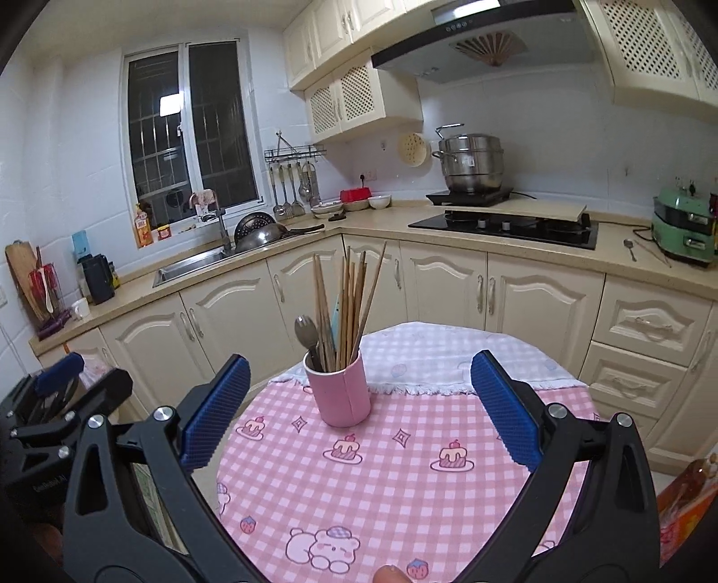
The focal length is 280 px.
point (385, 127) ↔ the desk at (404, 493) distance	175.0 cm
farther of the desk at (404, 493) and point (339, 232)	point (339, 232)
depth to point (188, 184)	143.4 cm
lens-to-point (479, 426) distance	31.8 cm
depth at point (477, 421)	32.7 cm
